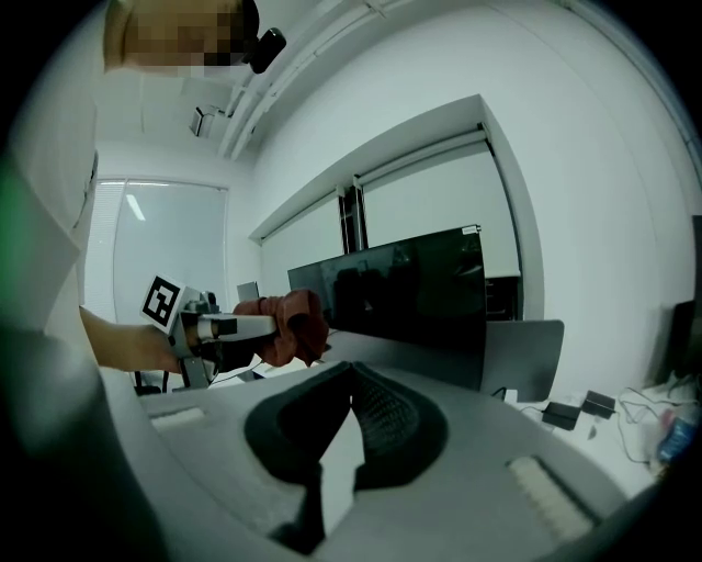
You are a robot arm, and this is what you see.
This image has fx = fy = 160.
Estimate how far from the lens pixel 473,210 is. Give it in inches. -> I'd say 22.7 inches.
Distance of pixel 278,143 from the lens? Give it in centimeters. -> 128.8 centimeters from the camera.
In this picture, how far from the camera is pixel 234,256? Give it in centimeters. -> Approximately 162.5 centimeters.
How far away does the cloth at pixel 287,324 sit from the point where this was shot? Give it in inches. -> Close to 7.9 inches.
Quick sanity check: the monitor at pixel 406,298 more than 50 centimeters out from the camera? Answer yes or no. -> No.
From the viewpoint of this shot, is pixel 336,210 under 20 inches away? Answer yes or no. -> No.
